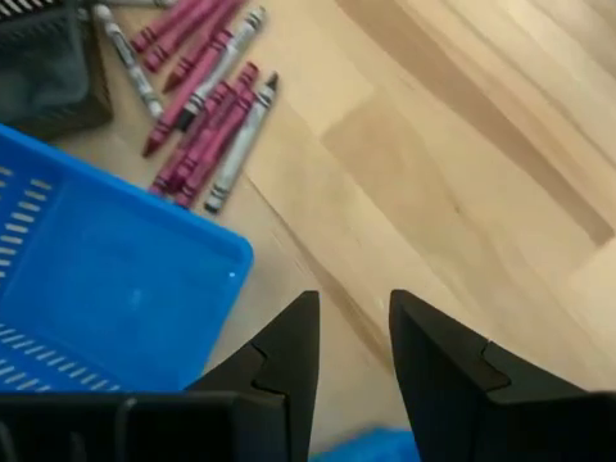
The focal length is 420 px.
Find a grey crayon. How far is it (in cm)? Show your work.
Location: (252, 127)
Edges: (210, 212), (276, 73)
Size in pixels = √((276 − 210)² + (212 − 73)²) = 154 px
Physical size ≈ 9.2 cm
Distance from the camera = focal length × physical size ÷ size in pixels = 420 × 9.2 ÷ 154 = 25.1 cm
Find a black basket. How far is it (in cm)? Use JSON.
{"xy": [7, 59], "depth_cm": 26.4}
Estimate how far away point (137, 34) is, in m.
0.26
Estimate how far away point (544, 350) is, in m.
0.22
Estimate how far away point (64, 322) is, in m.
0.24
